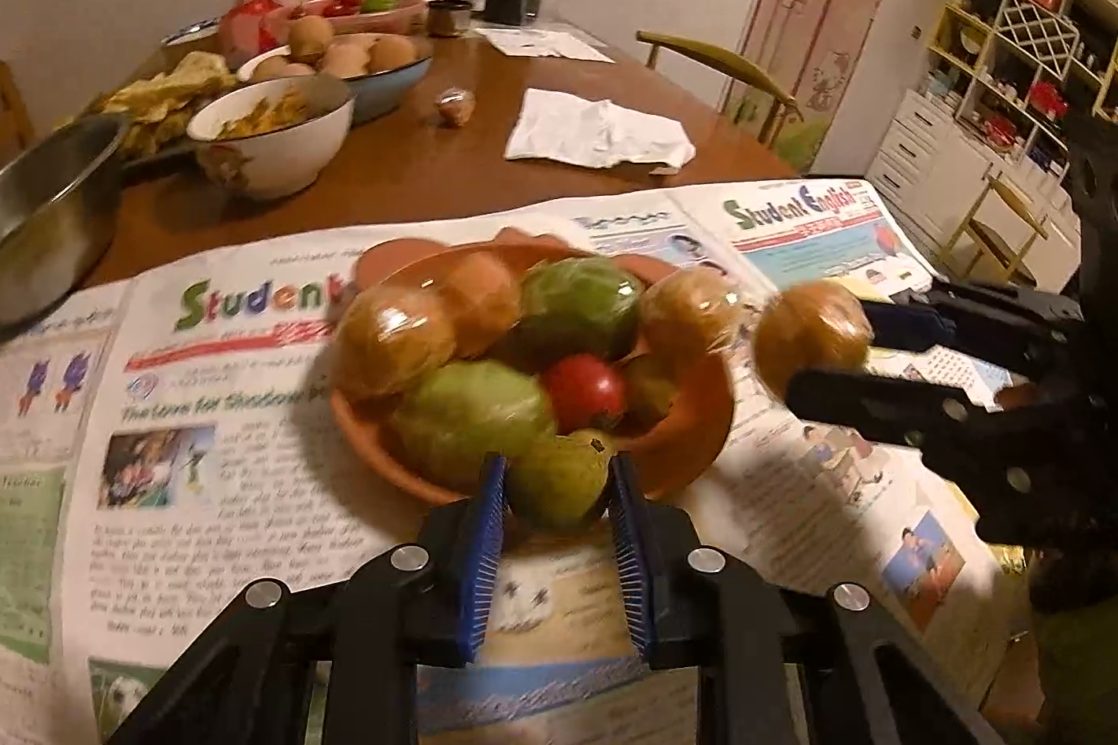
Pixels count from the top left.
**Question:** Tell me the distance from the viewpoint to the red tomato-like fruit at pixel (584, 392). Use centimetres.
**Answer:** 17.4 cm

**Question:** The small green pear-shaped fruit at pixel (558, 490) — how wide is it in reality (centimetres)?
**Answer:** 2.4 cm

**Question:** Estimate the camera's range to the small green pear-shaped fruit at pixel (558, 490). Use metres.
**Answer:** 0.109 m

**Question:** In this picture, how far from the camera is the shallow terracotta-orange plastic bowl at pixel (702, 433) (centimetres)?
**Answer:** 18.1 cm

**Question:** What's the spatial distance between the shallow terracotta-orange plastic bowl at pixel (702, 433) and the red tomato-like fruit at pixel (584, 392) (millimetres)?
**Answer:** 51 mm

